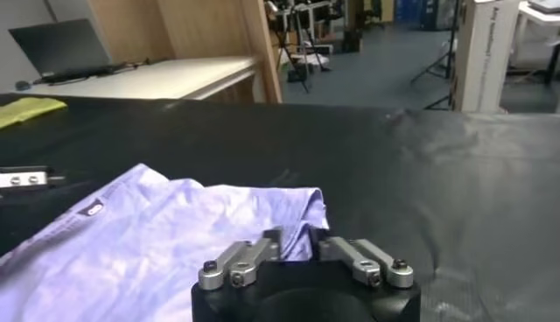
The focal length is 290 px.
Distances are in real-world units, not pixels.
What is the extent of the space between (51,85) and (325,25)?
513.2 centimetres

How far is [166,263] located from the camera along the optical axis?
25.5 centimetres

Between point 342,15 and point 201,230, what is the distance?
646.8 centimetres

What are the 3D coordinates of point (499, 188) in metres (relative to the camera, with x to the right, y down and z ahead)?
(0.227, 0.023, 0.297)

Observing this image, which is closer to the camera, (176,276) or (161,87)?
(176,276)

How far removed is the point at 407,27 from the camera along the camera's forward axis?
19.030 feet

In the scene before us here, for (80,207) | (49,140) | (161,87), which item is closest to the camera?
(80,207)

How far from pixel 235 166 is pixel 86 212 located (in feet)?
0.632

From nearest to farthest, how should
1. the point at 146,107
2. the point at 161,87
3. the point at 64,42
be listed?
the point at 146,107
the point at 161,87
the point at 64,42

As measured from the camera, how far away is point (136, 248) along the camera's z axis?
0.829 feet

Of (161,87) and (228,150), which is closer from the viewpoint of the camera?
(228,150)

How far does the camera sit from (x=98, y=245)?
256 millimetres

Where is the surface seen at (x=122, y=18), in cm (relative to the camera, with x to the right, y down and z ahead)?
(-103.2, -95.9, 186.0)

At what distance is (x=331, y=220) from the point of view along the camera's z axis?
0.972ft

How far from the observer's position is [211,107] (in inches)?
26.96

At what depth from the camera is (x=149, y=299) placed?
0.238 metres

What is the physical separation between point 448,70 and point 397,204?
332.2cm

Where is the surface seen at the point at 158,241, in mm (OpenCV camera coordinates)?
(-109, 67, 256)

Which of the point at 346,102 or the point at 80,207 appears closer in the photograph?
the point at 80,207

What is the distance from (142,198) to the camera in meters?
0.295

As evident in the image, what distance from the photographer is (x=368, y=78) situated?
132.96 inches

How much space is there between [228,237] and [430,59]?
4208 mm

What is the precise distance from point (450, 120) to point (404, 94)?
260.3cm
